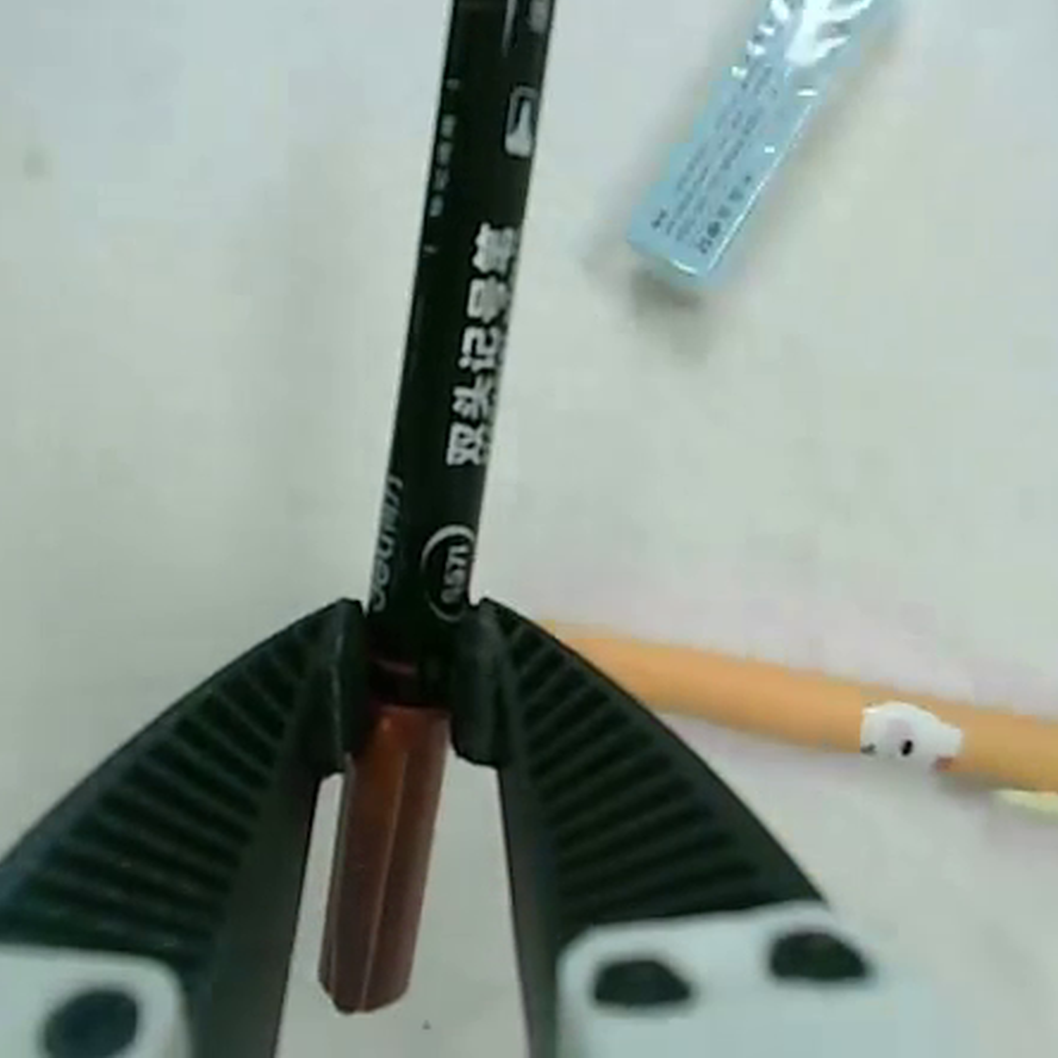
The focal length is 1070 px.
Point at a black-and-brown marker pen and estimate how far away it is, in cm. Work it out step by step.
Pixel: (470, 344)
Edge pixels: (391, 453), (488, 467)
Apparent size = √((488 − 391)² + (467 − 453)²) = 98 px
Real size ≈ 1.2 cm
Depth = focal length × real size ÷ apparent size = 1070 × 1.2 ÷ 98 = 13.1 cm
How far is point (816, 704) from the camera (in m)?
0.174
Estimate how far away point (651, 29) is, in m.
0.201
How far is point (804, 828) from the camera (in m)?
0.178
